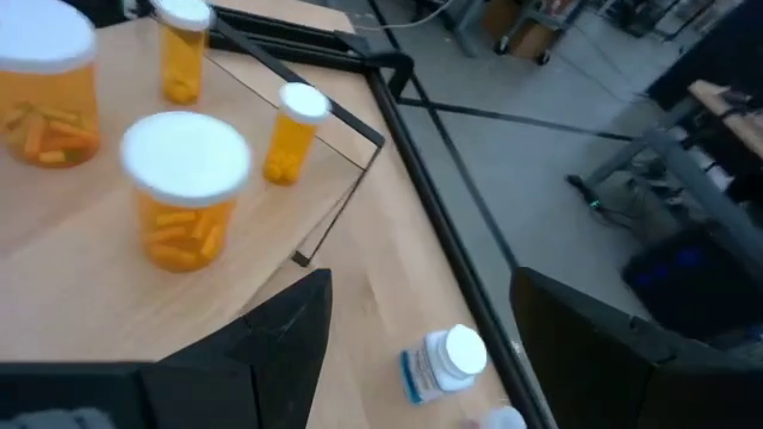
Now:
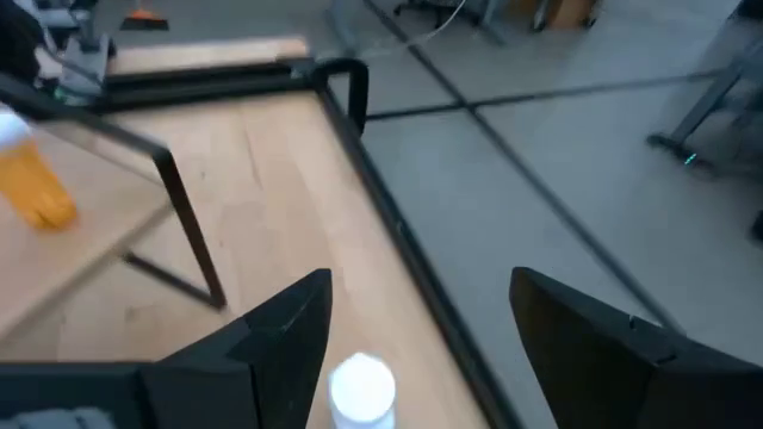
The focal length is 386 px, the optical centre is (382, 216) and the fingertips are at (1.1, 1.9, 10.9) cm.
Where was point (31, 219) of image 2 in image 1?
[273, 171]
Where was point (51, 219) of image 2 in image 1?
[289, 175]
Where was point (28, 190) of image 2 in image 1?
[292, 147]
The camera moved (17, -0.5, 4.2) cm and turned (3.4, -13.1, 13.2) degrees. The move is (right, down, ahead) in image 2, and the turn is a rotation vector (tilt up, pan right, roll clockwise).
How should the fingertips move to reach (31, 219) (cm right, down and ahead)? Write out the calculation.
Same point in image 1: (273, 171)
Lens distortion: small
Corrected for the turn = (273, 171) rotated by (-3.4, 13.1, -13.2) degrees = (359, 210)
Shift in x = 359 - 31 = 328 px
Pixels from centre = 359 - 382 = -23 px
Depth = (focal length * move right - pixels from centre * move ahead) / shift = (386 * 17 - (-23) * 4.2) / 328 = (6562 - (-96.6)) / 328 = 6658.6 / 328 = 20.3 cm
Right of the camera ~ -18.8 cm
Down from the camera ~ 0.2 cm
Offset = (right, down, depth) - fingertips = (-18.8, 0.2, 20.3) - (1.1, 1.9, 10.9) = (-19.9, -1.7, 9.4) cm
If I closed now, would that point be between the fingertips? no
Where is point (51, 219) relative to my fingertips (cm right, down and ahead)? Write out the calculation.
Same point in image 1: (289, 175)
Lens distortion: small
Corrected for the turn = (289, 175) rotated by (-3.4, 13.1, -13.2) degrees = (374, 210)
Shift in x = 374 - 51 = 323 px
Pixels from centre = 374 - 382 = -8 px
Depth = (focal length * move right - pixels from centre * move ahead) / shift = (386 * 17 - (-8) * 4.2) / 323 = (6562 - (-33.6)) / 323 = 6595.6 / 323 = 20.4 cm
Right of the camera ~ -17.8 cm
Down from the camera ~ 0.2 cm
Offset = (right, down, depth) - fingertips = (-17.8, 0.2, 20.4) - (1.1, 1.9, 10.9) = (-18.9, -1.7, 9.5) cm
If I closed now, would that point be between the fingertips? no
